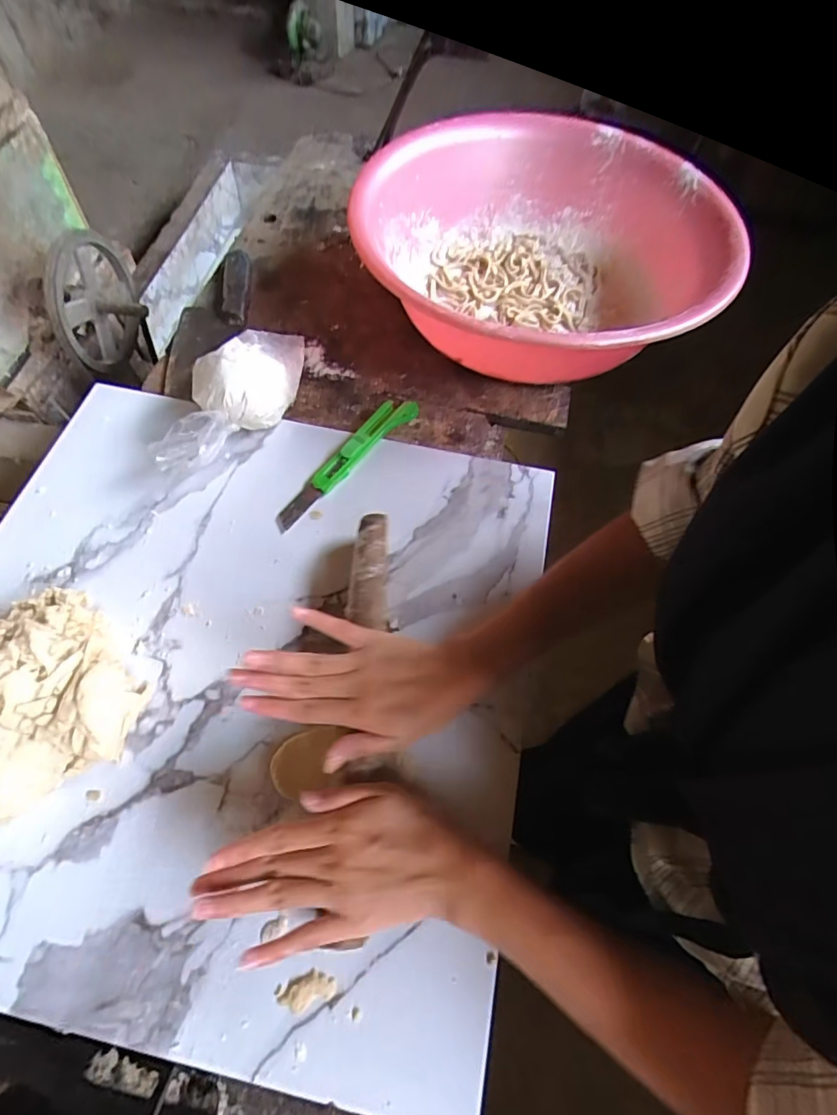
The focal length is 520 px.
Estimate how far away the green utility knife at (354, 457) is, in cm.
51.6
